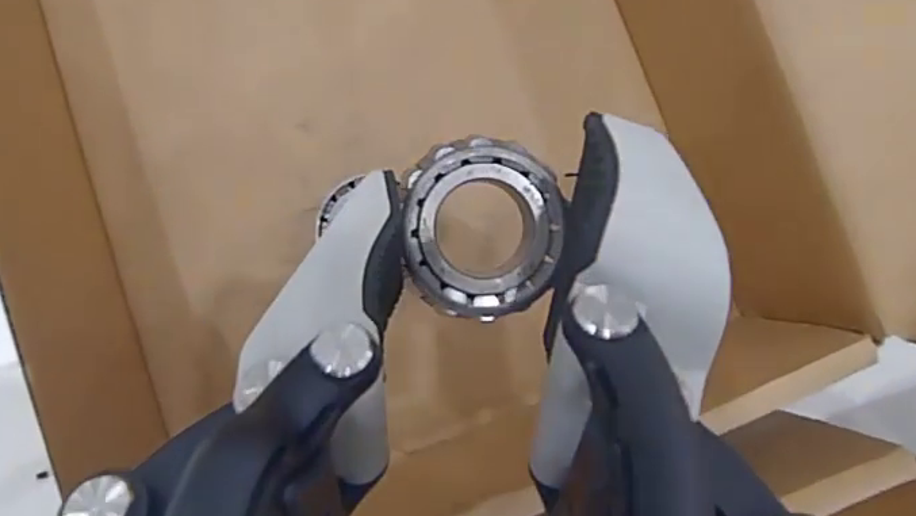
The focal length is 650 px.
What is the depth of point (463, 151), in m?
0.12
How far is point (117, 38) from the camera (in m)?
0.23
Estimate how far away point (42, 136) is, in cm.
19.9
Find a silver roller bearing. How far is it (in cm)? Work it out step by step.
Pixel: (470, 161)
Opposite edges: (483, 138), (483, 320)
Size in pixels = 320 - 138 = 182 px
True size ≈ 3.3 cm
Distance from the camera = focal length * true size / size in pixels = 650 * 3.3 / 182 = 11.8 cm
